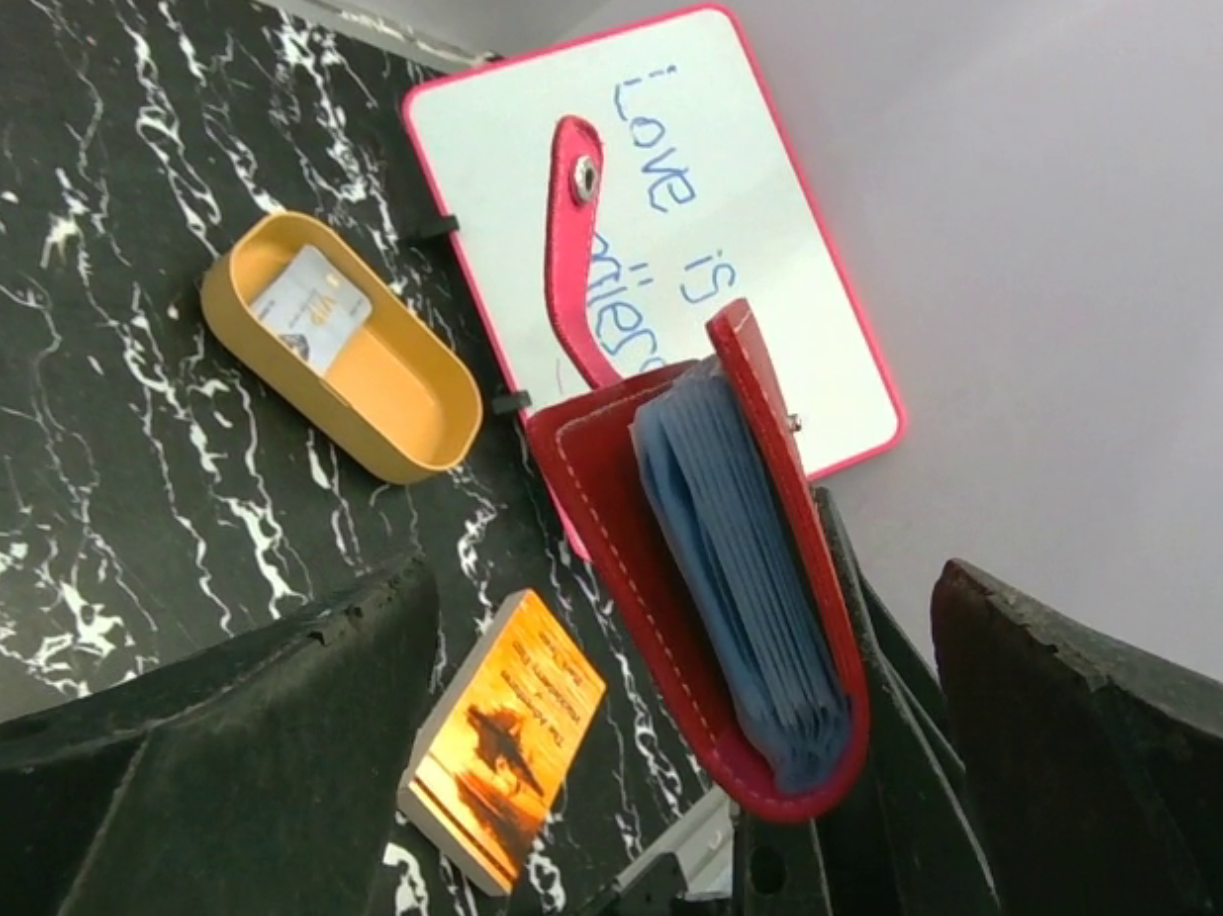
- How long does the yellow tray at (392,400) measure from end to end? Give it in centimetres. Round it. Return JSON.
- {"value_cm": 19}
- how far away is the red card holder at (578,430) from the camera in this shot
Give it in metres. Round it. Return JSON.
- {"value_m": 0.13}
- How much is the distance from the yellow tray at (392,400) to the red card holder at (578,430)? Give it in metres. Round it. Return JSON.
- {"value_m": 0.51}
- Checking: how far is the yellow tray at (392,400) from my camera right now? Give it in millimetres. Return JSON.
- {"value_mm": 601}
